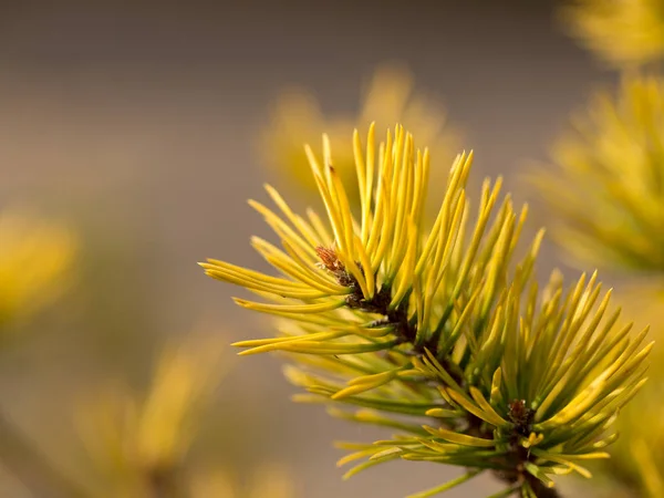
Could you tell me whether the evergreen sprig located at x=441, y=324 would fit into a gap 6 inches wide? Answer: yep
